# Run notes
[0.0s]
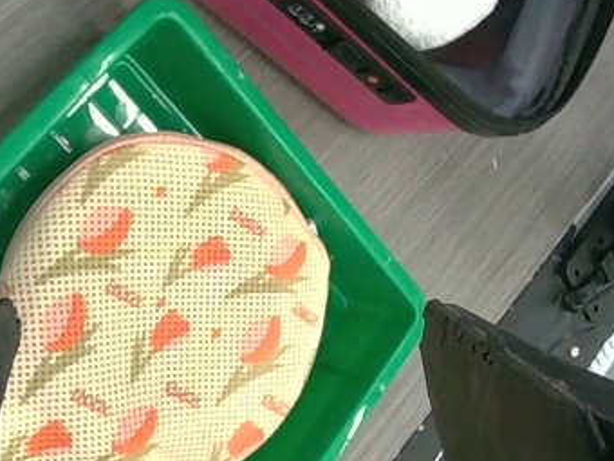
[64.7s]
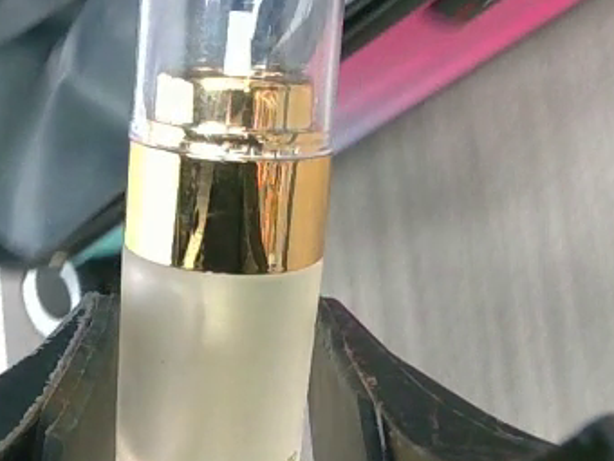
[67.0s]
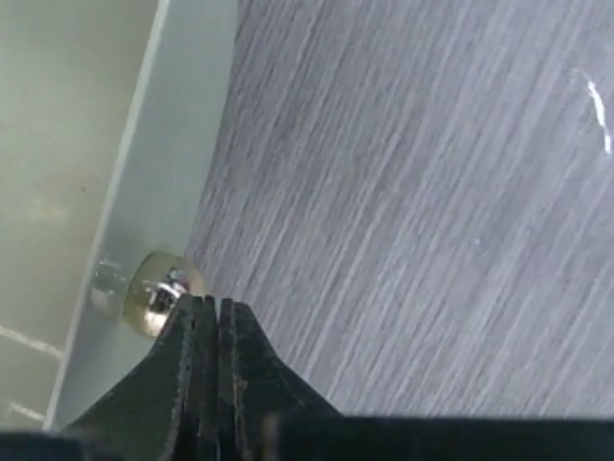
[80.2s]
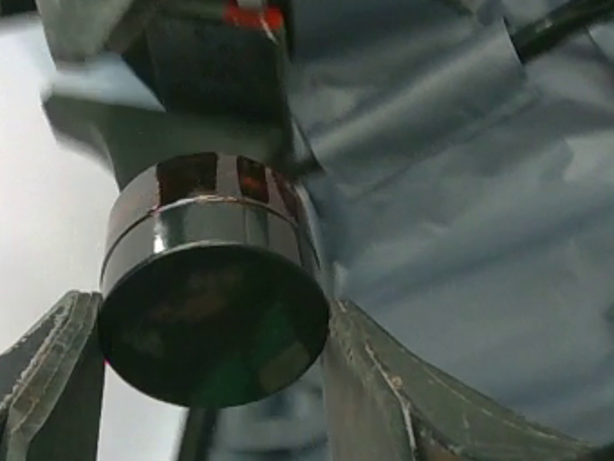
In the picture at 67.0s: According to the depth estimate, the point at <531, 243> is 23 centimeters from the camera.
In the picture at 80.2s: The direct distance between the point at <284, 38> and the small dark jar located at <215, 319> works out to 12 centimeters.
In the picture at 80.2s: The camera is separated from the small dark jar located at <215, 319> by 13 centimeters.
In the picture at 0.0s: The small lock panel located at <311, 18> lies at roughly 35 centimeters from the camera.
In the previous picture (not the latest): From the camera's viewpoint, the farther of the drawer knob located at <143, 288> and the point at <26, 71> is the point at <26, 71>.
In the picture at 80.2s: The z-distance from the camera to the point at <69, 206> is 67 centimeters.
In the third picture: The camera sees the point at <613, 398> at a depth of 23 centimeters.
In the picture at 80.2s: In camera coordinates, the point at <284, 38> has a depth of 22 centimeters.
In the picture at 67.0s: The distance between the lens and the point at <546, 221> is 23 centimeters.
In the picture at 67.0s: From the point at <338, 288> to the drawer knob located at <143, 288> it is 9 centimeters.
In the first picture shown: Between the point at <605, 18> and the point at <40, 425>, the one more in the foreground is the point at <40, 425>.
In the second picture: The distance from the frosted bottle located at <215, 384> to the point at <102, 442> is 2 centimeters.
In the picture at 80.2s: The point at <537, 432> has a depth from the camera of 8 centimeters.
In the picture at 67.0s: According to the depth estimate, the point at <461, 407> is 24 centimeters from the camera.
